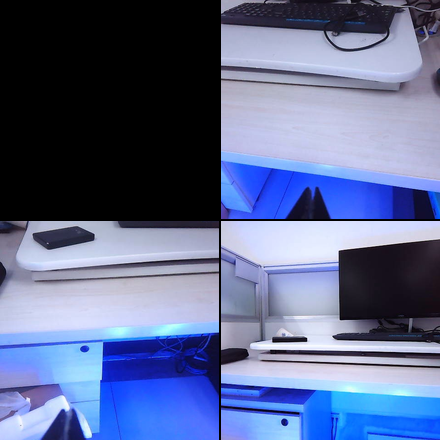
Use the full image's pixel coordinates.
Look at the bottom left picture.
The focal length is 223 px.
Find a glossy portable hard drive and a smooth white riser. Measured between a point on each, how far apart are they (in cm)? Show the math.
Glossy portable hard drive: at (63, 237), depth ≈ 48.5 cm
Smooth white riser: at (136, 246), depth ≈ 47.8 cm
Gap across the image ≈ 15.8 cm
Depth gap = 48.5 - 47.8 = 0.7 cm
Distance = √(gap across the image² + depth gap²) = √(15.8² + 0.7²) = 15.8 cm
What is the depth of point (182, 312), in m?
0.393
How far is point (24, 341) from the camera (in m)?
0.359
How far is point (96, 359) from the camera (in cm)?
59.6
